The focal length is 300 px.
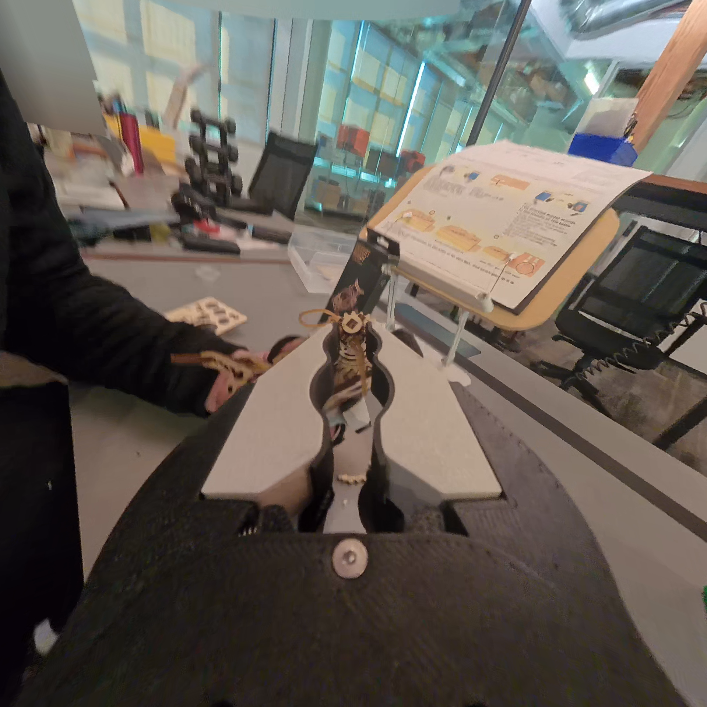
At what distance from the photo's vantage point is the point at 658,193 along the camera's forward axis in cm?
123.8

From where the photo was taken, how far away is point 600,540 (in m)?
0.333

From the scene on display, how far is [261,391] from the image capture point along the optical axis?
0.295ft

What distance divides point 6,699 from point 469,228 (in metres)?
0.625

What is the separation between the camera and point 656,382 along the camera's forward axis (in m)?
2.738

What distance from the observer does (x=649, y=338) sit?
126.3cm

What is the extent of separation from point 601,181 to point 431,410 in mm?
582

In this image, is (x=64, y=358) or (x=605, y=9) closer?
(x=64, y=358)

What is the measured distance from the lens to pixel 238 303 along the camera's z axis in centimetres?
57.9

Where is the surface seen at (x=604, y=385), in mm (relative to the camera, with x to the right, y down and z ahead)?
(2021, 259, 2389)

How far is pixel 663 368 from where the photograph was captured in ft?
10.346

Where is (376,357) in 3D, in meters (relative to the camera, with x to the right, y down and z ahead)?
(0.008, 0.001, 0.106)

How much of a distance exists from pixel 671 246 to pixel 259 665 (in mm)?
2490

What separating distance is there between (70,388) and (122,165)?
81.2 cm

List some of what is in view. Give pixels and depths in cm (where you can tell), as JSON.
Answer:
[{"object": "black package", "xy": [363, 275], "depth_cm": 46.9}, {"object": "punched-out wooden sheet", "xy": [208, 315], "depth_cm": 48.7}, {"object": "clear plastic box", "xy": [317, 252]}, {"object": "stand", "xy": [598, 249], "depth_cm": 39.5}, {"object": "grey table", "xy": [153, 440], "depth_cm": 29.9}, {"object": "frame plate", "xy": [229, 367], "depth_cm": 29.0}]

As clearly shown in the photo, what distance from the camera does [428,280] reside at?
0.446 meters

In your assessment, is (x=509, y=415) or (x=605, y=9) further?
(x=605, y=9)

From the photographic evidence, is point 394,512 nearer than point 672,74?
Yes
